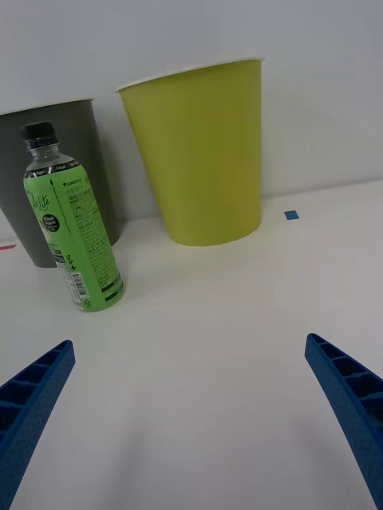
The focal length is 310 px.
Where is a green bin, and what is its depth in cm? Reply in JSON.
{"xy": [199, 152], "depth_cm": 40.1}
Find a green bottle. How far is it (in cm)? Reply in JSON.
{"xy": [70, 226], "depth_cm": 31.6}
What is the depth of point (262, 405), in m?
0.222
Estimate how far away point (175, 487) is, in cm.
18.5
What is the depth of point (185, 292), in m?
0.367
